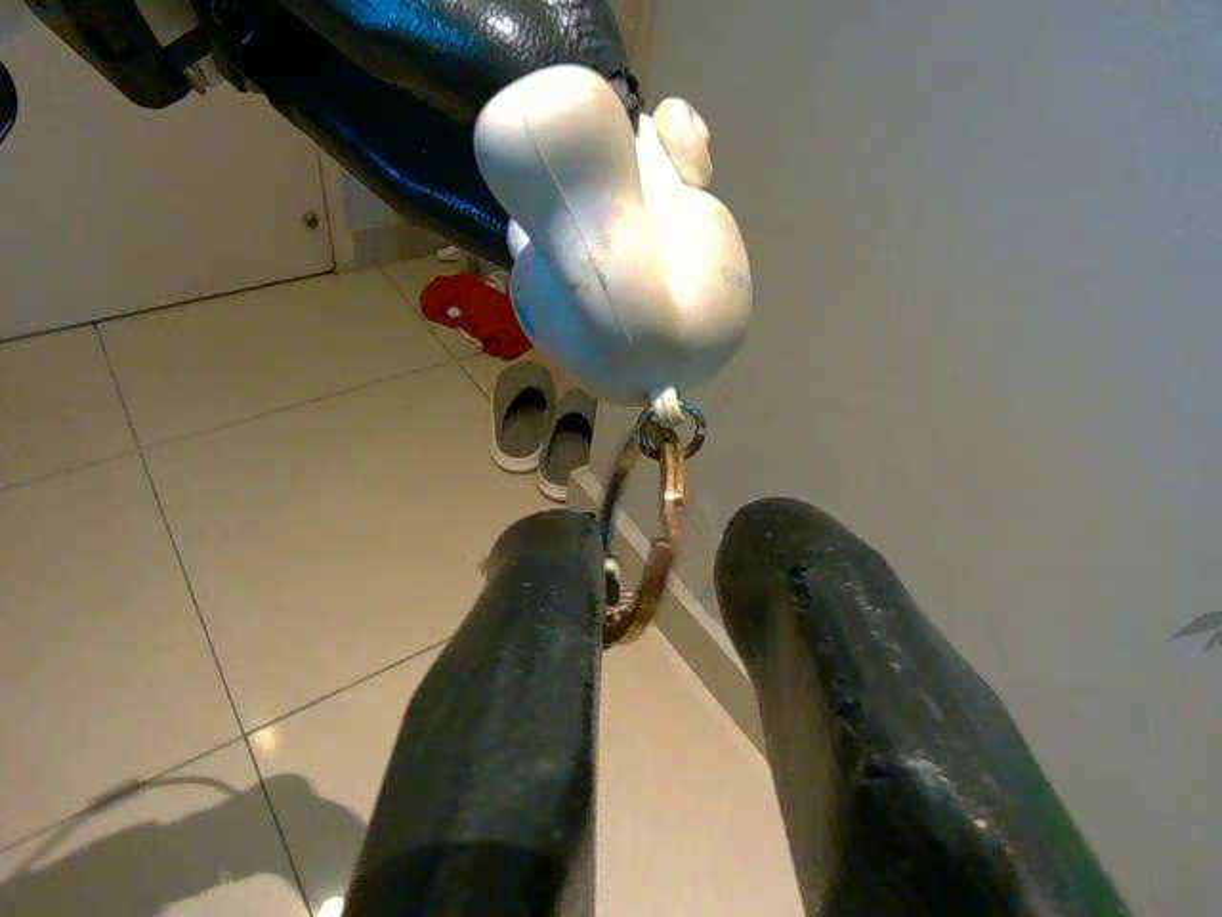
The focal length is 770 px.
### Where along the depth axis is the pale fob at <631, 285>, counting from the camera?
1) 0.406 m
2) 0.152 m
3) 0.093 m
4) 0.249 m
3

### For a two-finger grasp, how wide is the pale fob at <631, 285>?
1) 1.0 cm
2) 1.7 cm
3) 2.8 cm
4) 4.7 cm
3

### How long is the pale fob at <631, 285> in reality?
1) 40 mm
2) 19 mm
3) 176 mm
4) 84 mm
1

